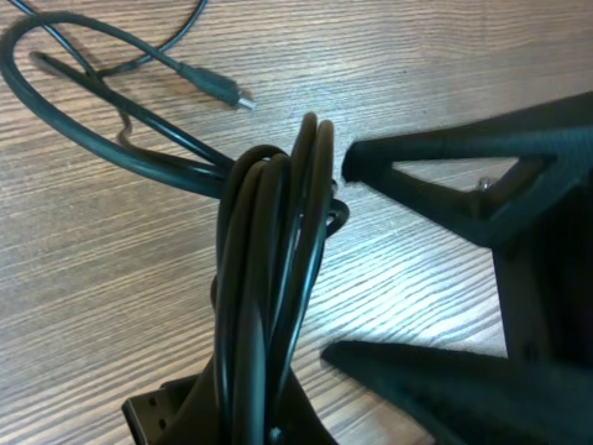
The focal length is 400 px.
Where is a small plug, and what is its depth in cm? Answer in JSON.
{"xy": [218, 85], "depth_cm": 22.7}
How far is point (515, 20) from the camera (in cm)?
33.9
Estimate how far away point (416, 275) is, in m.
0.333
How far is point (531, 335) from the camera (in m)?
0.135
